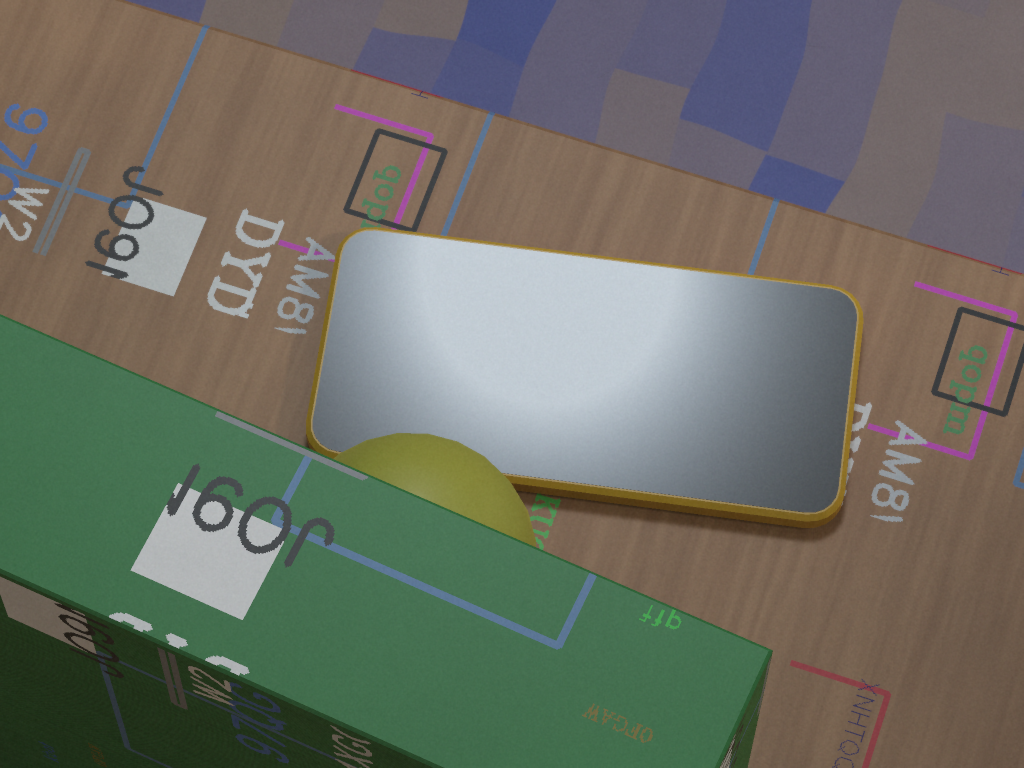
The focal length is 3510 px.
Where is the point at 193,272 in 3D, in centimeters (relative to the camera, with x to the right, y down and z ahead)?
(-9.2, -3.2, 101.8)

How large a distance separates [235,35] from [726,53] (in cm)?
103.7

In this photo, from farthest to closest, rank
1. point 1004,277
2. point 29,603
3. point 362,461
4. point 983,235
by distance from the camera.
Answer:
point 983,235 → point 1004,277 → point 362,461 → point 29,603

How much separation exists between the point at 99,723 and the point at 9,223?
0.21m

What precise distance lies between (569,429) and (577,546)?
0.03 metres

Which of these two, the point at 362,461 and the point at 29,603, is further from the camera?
the point at 362,461

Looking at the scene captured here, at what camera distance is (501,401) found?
992 mm

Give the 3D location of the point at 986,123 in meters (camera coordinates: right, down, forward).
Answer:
(0.276, -0.152, 2.044)

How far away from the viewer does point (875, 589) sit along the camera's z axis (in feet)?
3.21

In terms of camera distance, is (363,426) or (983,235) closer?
(363,426)

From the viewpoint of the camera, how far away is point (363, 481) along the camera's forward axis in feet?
2.62

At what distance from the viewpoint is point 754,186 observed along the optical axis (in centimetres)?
202.7

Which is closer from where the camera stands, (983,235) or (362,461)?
(362,461)

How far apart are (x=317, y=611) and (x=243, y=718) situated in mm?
37

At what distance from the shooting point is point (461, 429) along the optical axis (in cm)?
98.9

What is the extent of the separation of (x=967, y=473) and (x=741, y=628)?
80 millimetres

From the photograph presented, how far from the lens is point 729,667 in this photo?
30.76 inches

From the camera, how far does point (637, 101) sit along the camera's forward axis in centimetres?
204.9

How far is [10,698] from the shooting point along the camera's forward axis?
88.4 cm

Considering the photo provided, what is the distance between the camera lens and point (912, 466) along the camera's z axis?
994 millimetres

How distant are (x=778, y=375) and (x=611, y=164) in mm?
86

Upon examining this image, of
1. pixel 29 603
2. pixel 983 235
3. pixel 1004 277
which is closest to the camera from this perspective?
pixel 29 603

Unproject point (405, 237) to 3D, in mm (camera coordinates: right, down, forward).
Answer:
(-31, -42, 1013)
